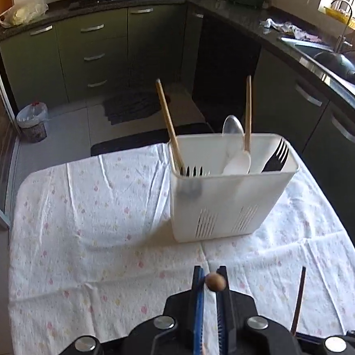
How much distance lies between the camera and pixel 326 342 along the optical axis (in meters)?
0.053

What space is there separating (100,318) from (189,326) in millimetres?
281

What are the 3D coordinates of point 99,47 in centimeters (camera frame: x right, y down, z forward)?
(-55.3, -90.8, 150.5)

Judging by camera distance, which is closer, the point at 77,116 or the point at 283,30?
the point at 283,30

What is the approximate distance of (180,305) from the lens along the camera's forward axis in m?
0.086

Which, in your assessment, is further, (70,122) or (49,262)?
(70,122)

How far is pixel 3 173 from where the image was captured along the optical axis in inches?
49.18

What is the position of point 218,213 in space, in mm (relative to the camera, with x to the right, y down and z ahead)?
(51, 46, 310)

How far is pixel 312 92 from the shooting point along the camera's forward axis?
2.300 ft

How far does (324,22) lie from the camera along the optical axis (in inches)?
41.77

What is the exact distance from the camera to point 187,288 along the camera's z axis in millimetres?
324

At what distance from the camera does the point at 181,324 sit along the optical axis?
75 mm

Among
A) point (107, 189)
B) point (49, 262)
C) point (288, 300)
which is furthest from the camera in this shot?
point (107, 189)

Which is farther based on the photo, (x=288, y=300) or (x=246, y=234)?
(x=246, y=234)

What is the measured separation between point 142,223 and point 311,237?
290 mm

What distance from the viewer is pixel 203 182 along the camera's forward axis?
0.252 m

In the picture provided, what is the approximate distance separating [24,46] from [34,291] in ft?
5.328

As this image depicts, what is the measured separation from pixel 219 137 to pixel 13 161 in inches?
64.05

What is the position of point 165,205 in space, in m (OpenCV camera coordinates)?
(-0.020, 0.047, 0.413)

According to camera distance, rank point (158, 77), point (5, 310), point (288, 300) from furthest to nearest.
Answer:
1. point (158, 77)
2. point (5, 310)
3. point (288, 300)

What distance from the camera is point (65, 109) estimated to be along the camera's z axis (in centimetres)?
177.7

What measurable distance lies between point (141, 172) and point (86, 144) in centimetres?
126.3

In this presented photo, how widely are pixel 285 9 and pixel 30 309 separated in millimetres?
1922
